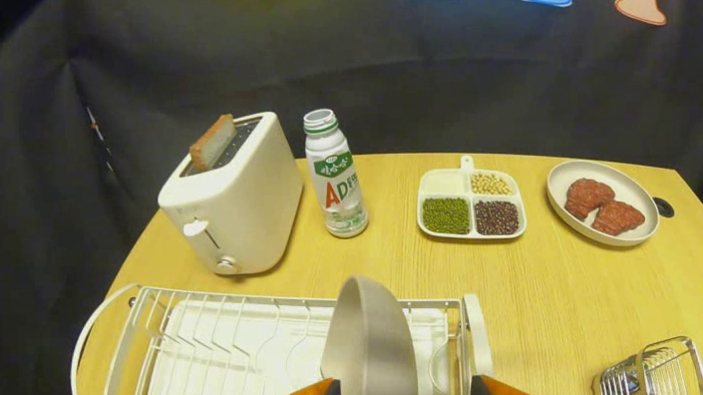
Prompt: Is the wooden table @ (561, 302) less than 60 cm from the camera? Answer yes or no.
Response: Yes.

Prompt: Tell me how far into the scene the dish rack @ (202, 362) sits, measured from the camera.
Response: About 32.8 cm.

Prompt: Give the depth of the surface at (455, 74) relative to the camera.
Response: About 61.1 cm.

